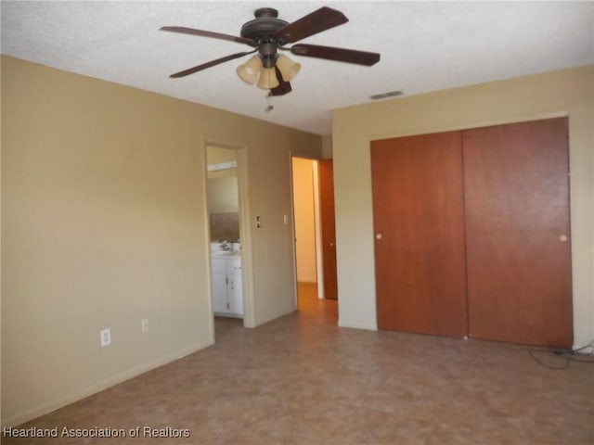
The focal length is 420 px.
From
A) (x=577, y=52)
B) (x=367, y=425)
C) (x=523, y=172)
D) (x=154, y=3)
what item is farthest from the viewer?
(x=523, y=172)

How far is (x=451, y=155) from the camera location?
391 centimetres

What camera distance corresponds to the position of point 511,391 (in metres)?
2.83

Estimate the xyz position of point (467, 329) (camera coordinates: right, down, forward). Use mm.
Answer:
(1613, 1015, 3936)

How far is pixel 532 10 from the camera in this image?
2.31 m

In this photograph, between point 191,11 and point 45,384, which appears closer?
point 191,11

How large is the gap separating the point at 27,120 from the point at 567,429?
3.77 m

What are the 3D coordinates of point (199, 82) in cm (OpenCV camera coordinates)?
(-78, -112, 332)

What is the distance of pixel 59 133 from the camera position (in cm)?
287

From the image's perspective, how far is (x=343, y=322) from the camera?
4.54m

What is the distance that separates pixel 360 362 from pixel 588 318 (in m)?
1.92

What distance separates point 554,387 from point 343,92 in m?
2.84

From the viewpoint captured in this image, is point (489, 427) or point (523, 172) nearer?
point (489, 427)

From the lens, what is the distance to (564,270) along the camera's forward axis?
3.51 m

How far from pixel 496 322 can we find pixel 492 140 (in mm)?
1653

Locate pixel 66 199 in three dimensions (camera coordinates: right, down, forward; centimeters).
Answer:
(-160, -16, 289)

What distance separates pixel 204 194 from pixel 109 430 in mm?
2149

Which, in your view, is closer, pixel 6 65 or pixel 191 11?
pixel 191 11

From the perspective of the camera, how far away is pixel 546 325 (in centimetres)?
358

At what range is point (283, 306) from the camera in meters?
5.12

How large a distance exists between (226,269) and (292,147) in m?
1.76

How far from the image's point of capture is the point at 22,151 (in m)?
2.66

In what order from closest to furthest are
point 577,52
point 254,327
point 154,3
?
1. point 154,3
2. point 577,52
3. point 254,327
